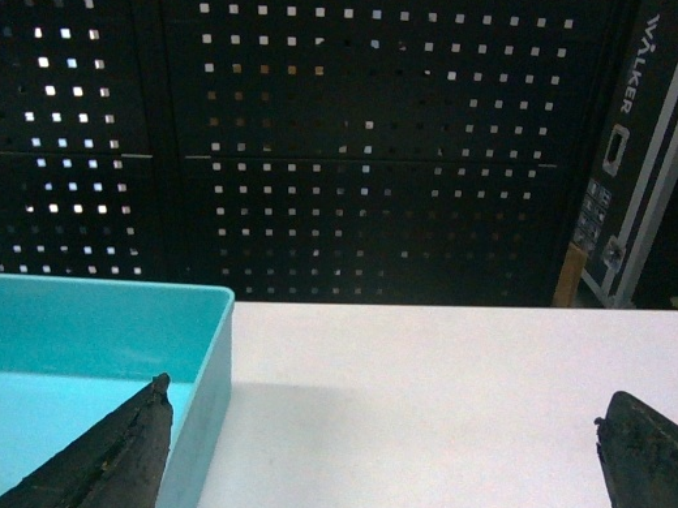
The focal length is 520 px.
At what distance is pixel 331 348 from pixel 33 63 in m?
0.567

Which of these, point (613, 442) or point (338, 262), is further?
point (338, 262)

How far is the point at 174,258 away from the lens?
33.43 inches

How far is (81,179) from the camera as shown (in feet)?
2.570

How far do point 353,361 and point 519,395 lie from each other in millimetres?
154

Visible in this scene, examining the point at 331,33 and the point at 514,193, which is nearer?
the point at 331,33

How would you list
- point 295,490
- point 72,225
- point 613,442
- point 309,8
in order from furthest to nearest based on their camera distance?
point 72,225 > point 309,8 > point 295,490 > point 613,442

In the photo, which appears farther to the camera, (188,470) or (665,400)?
(665,400)

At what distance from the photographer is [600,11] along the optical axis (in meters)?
0.713

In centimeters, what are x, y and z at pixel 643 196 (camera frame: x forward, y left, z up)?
(140.8, -81.7, 15.5)

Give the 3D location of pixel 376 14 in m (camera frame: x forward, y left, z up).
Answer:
(0.698, -0.048, 0.311)

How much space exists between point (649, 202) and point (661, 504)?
152.8 centimetres

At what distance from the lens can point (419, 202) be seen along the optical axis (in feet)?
2.696

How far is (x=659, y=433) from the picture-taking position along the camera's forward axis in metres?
0.083

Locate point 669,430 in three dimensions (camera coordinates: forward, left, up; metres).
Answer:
(0.084, -0.054, -0.029)

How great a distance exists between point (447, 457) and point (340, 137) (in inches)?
19.63

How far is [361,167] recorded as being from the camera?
79.0cm

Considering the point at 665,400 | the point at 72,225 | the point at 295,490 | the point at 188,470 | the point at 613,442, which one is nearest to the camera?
the point at 613,442

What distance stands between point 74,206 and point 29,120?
13.3 centimetres

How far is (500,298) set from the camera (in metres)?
0.907

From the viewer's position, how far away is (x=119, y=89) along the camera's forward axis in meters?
0.727

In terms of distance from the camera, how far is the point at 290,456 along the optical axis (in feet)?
1.298

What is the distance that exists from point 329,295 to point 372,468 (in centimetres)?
50.5
